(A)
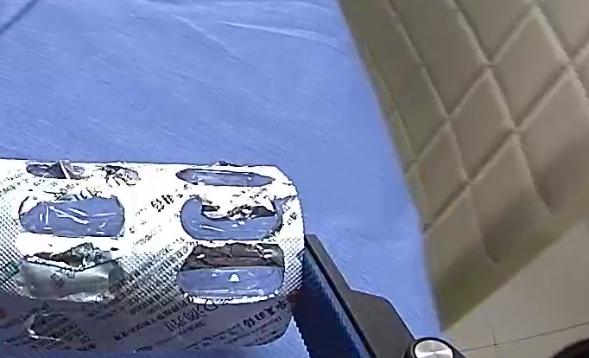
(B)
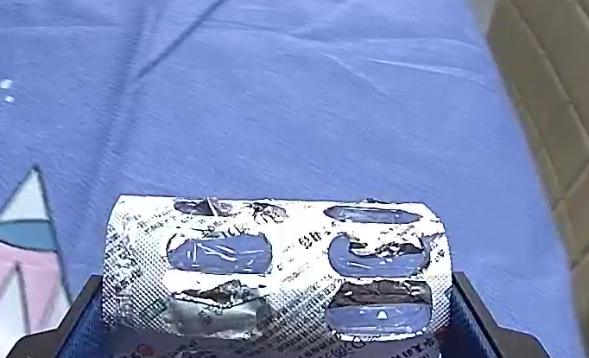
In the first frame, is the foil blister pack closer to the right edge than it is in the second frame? No
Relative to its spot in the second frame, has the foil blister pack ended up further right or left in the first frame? Left
